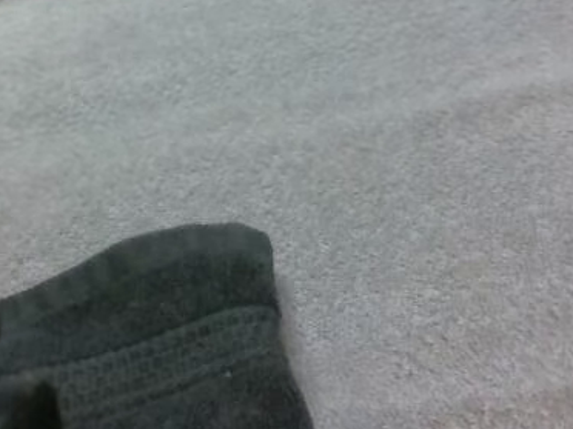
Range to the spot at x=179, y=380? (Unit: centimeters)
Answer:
Around 28 centimeters
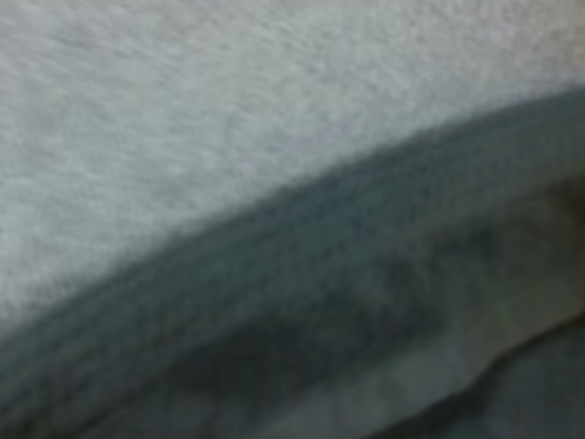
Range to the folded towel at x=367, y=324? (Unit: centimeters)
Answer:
Around 22 centimeters
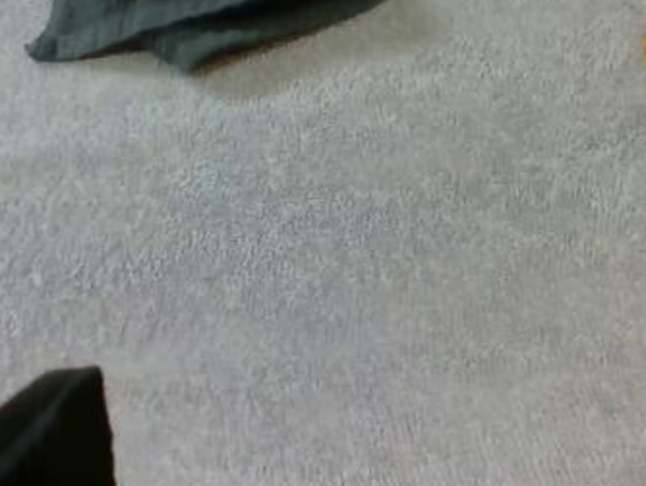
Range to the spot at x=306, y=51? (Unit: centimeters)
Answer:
Around 49 centimeters
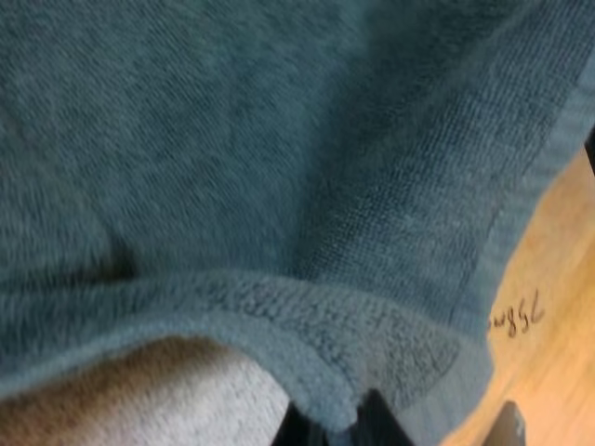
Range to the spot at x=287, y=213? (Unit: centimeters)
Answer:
Around 20 centimeters
